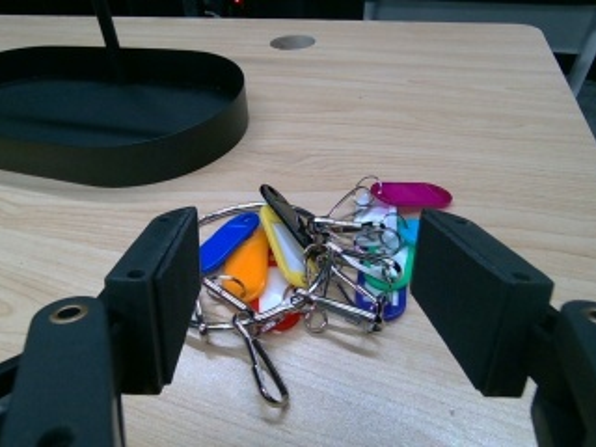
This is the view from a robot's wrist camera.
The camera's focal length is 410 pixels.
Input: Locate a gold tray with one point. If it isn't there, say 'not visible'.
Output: not visible
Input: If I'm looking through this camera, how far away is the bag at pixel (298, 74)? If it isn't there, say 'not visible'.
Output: not visible
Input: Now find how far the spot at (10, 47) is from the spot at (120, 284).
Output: About 57.1 centimeters, straight-line.
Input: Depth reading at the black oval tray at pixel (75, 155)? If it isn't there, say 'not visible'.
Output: I'd estimate 23.4 centimeters.
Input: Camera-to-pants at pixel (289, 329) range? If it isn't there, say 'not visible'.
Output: not visible
